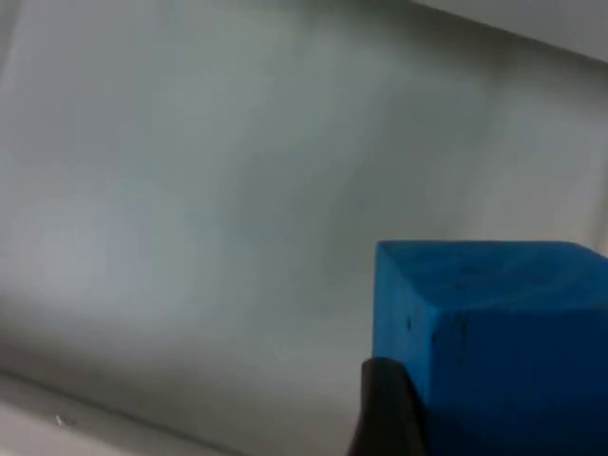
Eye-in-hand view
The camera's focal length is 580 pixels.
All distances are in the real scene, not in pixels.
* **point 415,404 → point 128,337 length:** 6.9 inches
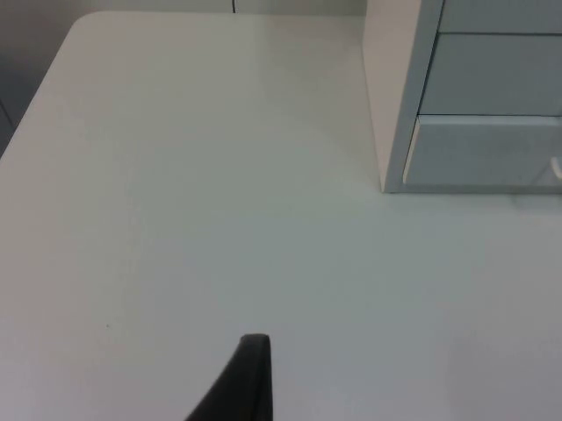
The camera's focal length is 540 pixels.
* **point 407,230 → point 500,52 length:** 6.7 inches
